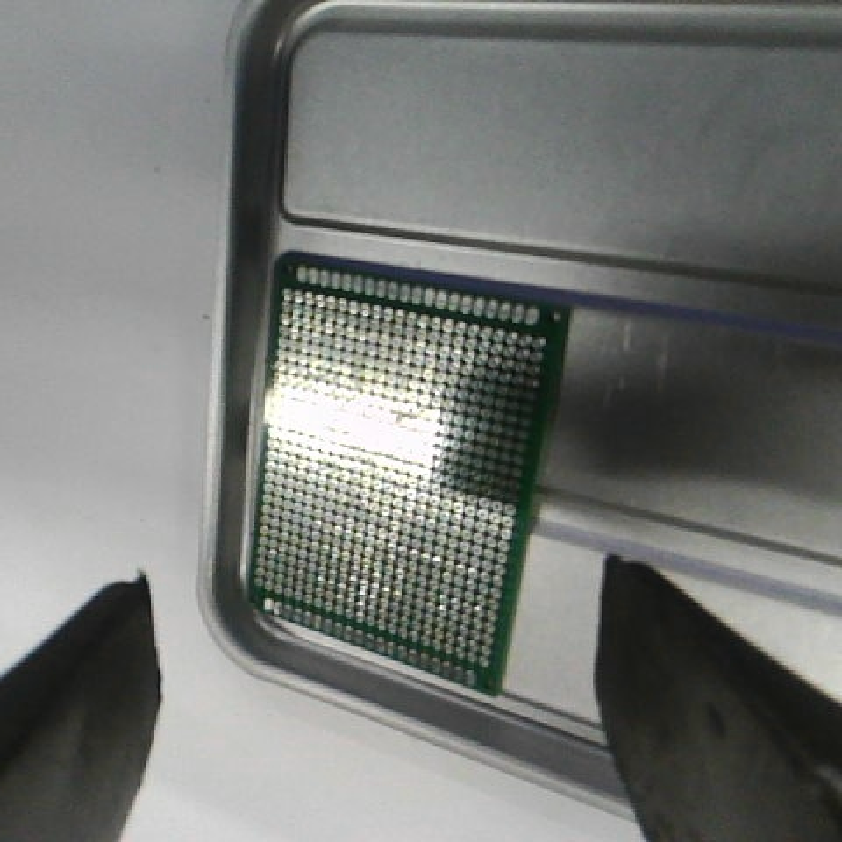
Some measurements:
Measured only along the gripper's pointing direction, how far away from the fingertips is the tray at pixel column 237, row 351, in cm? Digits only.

7.7

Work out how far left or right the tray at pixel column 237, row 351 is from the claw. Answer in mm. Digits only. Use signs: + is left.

+29

